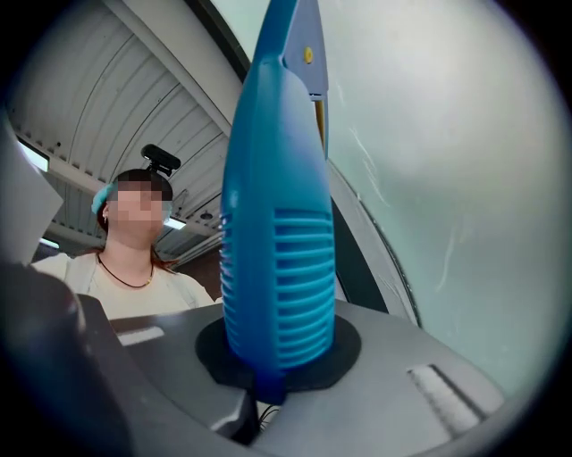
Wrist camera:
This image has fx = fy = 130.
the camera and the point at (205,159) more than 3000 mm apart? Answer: no
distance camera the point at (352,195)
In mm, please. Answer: 291 mm
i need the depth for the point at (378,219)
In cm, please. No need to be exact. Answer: 25 cm
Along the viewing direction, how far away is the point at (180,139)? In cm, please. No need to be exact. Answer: 117 cm
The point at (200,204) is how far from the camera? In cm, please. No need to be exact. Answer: 218 cm
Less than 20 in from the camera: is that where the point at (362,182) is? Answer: yes
